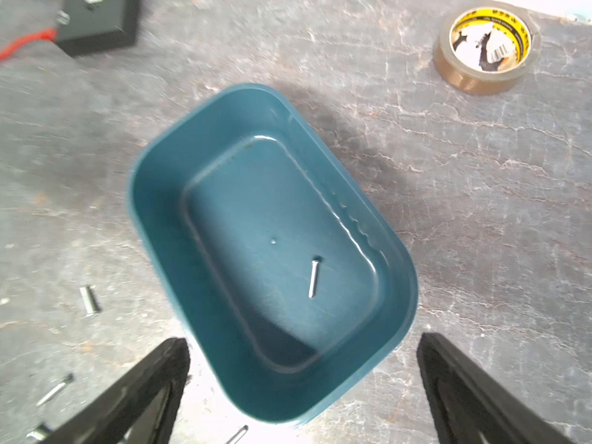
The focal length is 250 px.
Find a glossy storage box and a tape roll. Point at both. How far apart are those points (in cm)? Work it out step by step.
Glossy storage box: at (245, 198), depth: about 27.5 cm
Tape roll: at (487, 48), depth: about 27.3 cm
Offset across the image: about 30.8 cm
Depth offset = 27.5 - 27.3 = 0.2 cm
Straight-line distance = sqrt(offset across the image^2 + depth offset^2) = sqrt(30.8^2 + 0.2^2) = 30.8 cm
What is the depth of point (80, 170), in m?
0.31
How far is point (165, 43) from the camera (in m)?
0.34
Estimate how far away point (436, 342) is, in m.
0.09
